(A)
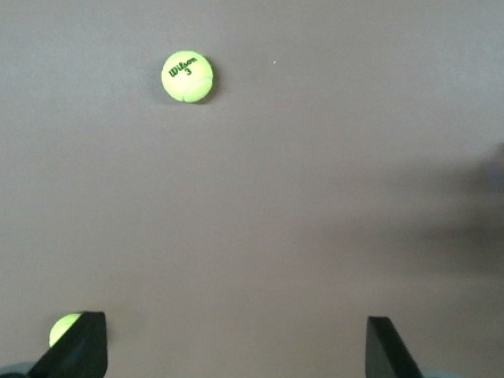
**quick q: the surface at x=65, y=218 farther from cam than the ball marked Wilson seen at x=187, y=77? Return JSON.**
{"answer": true}

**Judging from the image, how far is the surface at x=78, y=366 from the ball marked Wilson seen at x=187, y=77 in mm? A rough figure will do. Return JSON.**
{"answer_mm": 488}

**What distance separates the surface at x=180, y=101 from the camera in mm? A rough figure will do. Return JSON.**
{"answer_mm": 642}

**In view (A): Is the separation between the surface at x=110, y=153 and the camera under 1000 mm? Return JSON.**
{"answer": true}

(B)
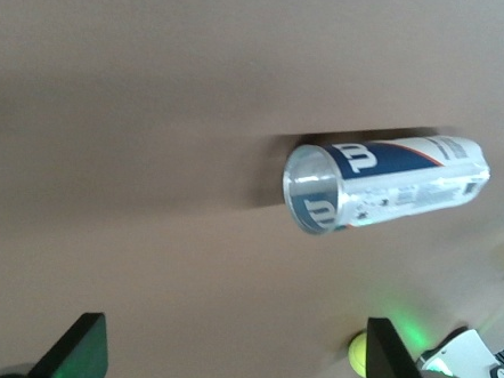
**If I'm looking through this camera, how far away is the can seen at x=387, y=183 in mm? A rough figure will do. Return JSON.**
{"answer_mm": 364}

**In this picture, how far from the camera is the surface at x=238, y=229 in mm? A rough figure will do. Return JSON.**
{"answer_mm": 413}

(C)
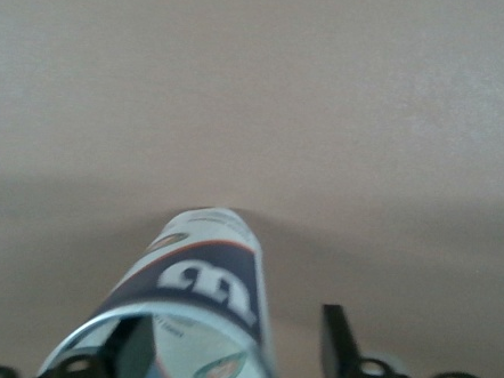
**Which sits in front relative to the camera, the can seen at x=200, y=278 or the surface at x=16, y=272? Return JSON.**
{"answer": "can seen at x=200, y=278"}

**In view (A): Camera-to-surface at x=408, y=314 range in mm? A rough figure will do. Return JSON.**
{"answer_mm": 689}

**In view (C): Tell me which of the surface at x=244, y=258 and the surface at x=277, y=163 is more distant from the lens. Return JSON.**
{"answer": "surface at x=277, y=163"}

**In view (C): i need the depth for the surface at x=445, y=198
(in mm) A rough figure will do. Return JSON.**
{"answer_mm": 340}

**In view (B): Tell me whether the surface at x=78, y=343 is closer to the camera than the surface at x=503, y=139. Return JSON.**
{"answer": true}

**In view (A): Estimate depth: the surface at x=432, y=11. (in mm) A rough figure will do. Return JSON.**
{"answer_mm": 612}

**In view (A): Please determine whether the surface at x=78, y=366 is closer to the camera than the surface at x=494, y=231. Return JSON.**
{"answer": true}

